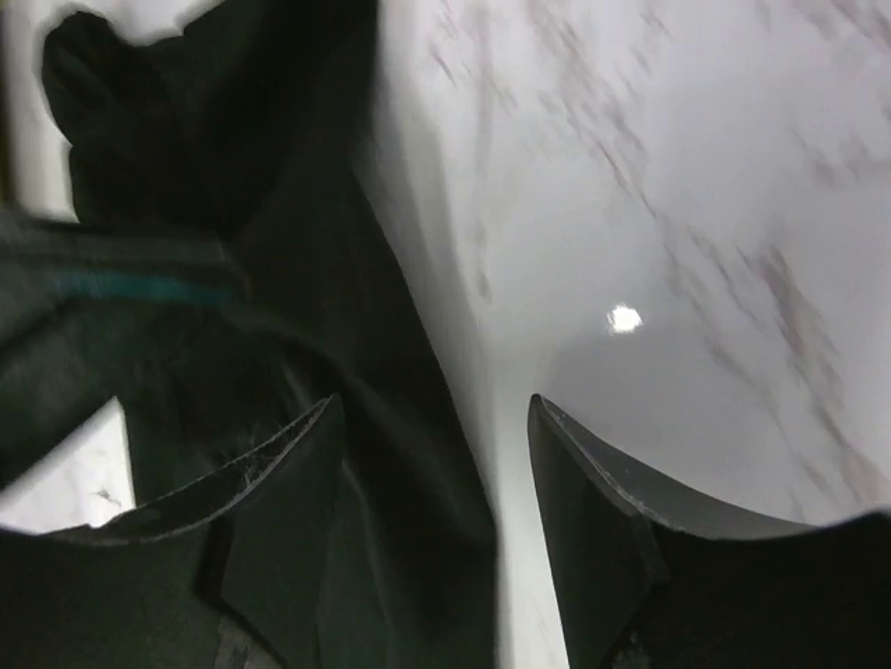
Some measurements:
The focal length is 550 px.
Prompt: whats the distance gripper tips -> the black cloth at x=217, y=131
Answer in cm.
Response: 14.5 centimeters

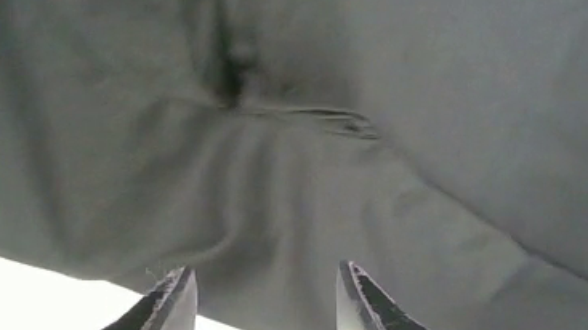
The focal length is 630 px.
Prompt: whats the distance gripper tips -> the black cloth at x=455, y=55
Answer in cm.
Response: 19.1 centimeters

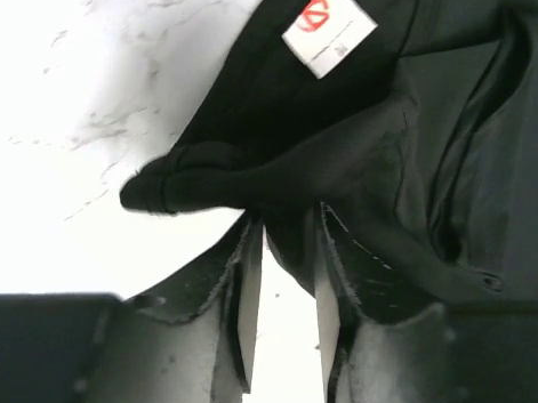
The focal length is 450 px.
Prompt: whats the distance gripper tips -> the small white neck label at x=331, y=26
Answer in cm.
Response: 7.8 centimeters

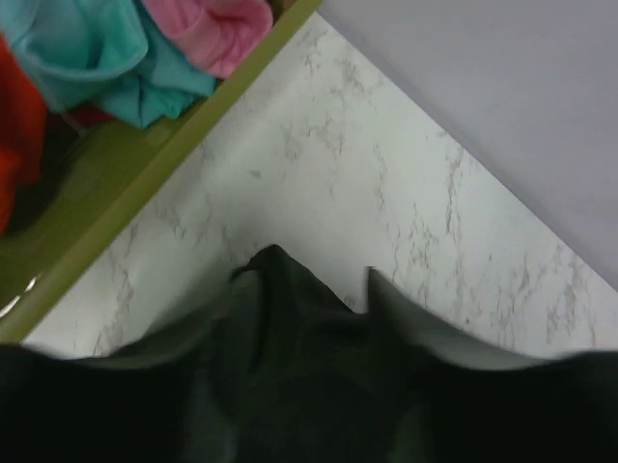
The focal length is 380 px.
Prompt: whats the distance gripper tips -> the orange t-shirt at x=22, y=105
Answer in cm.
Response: 17.8 centimeters

